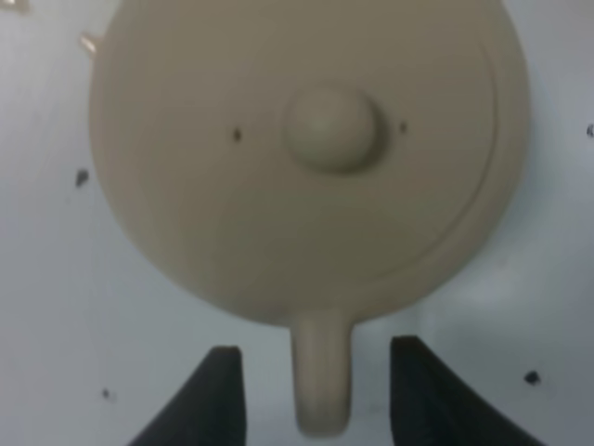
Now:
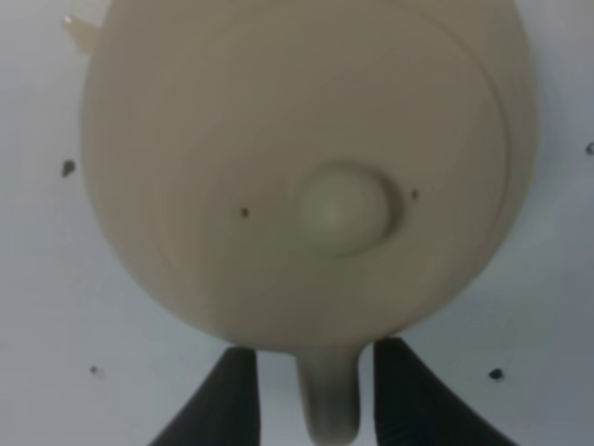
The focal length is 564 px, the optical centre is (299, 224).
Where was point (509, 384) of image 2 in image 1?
[546, 386]
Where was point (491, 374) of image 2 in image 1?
[526, 378]
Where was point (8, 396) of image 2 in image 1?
[16, 431]
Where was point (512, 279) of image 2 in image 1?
[533, 267]
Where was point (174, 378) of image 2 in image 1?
hidden
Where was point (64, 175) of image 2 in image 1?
[77, 185]
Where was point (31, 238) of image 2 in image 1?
[43, 252]
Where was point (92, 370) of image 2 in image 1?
[103, 394]
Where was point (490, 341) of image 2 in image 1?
[519, 339]
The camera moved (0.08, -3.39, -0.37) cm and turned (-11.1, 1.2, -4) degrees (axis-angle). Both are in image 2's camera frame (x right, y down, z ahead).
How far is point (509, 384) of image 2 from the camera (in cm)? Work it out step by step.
Same point in image 1: (546, 386)
Lens distortion: small
Corrected for the turn = (546, 386) rotated by (11.1, -1.2, 4) degrees = (515, 287)
Shift in y = 287 - 384 = -97 px
Pixels from centre = 287 - 224 = 63 px
Depth = (focal length * move down - pixels from centre * move ahead) / shift = (564 * (-3.39) - 63 * (-0.37)) / (-97) = (-1911.96 - (-23.31)) / (-97) = -1888.65 / (-97) = 19.5 cm
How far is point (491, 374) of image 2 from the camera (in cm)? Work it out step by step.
Same point in image 1: (526, 378)
Lens distortion: small
Corrected for the turn = (526, 378) rotated by (11.1, -1.2, 4) degrees = (498, 279)
Shift in y = 279 - 374 = -95 px
Pixels from centre = 279 - 224 = 55 px
Depth = (focal length * move down - pixels from centre * move ahead) / shift = (564 * (-3.39) - 55 * (-0.37)) / (-95) = (-1911.96 - (-20.35)) / (-95) = -1891.61 / (-95) = 19.9 cm
